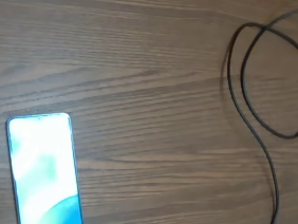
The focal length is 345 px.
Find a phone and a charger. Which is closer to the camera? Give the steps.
Phone: at (44, 182), depth ≈ 40.6 cm
Charger: at (274, 185), depth ≈ 56.5 cm
Depths: 40.6 < 56.5
Closer: phone
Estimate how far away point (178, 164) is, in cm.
49.4
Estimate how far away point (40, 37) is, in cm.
42.9
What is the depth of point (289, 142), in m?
0.59
